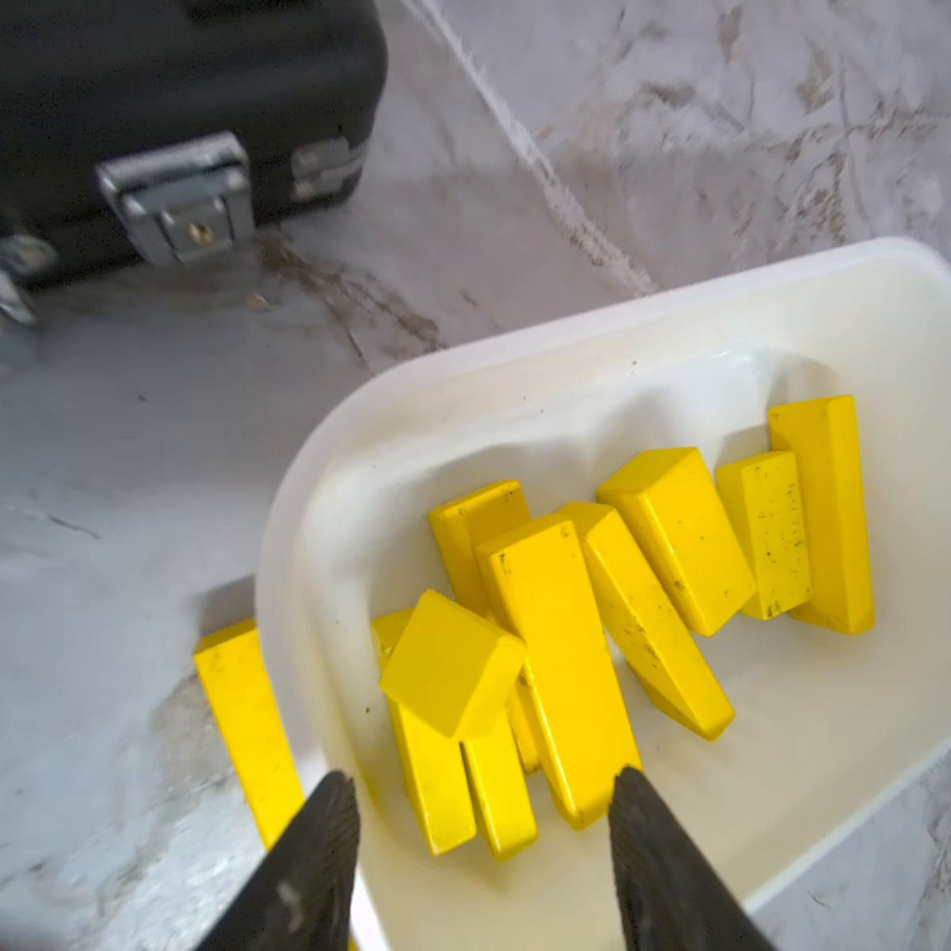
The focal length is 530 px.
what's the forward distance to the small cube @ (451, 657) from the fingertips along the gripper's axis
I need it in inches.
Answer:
1.7 in in the pointing direction.
